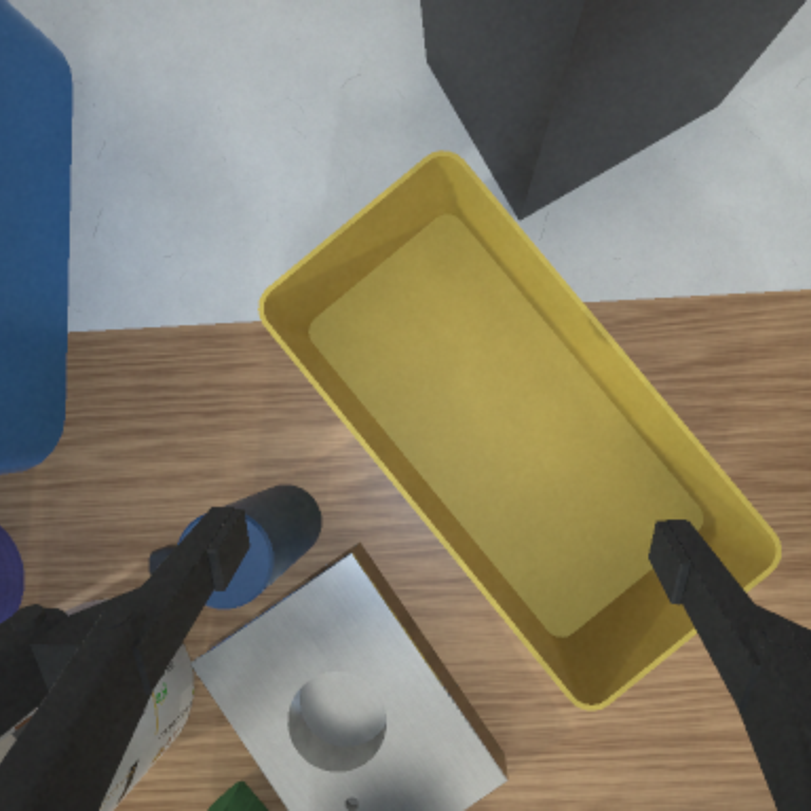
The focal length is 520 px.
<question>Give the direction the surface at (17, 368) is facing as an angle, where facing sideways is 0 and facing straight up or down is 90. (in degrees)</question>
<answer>0°</answer>
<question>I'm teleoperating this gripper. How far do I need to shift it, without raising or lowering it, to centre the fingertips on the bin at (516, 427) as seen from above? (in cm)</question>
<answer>3.2 cm</answer>
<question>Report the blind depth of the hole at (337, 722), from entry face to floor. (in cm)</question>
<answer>1.6 cm</answer>
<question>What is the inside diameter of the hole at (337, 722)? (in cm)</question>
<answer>4.0 cm</answer>
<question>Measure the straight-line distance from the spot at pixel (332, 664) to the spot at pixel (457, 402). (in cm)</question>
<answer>11.9 cm</answer>
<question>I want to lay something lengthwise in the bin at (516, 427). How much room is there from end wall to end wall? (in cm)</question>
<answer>17.7 cm</answer>
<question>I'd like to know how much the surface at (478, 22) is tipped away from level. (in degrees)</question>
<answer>90°</answer>
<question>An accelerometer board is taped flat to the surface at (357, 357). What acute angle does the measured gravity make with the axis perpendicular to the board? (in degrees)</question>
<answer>0°</answer>
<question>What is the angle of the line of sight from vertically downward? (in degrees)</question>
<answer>6°</answer>
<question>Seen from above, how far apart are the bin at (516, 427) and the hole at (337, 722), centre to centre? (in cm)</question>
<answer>13.9 cm</answer>
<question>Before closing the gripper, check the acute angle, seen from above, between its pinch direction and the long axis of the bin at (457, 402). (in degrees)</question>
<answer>49°</answer>
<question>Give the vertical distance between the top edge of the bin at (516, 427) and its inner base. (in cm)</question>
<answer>5.2 cm</answer>
